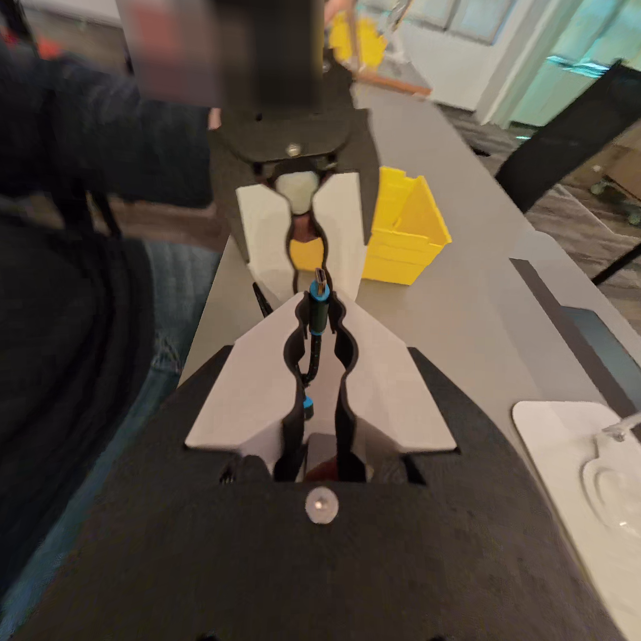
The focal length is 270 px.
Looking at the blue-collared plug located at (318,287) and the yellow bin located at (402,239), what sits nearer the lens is the blue-collared plug.
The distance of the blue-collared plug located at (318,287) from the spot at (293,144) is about 78 millimeters.
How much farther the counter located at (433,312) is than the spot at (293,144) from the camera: 293 millimeters.
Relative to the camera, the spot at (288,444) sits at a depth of 73 millimeters.
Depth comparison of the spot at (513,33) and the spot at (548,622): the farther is the spot at (513,33).
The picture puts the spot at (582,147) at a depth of 863 millimeters.
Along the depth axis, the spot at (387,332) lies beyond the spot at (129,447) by 39 millimeters.
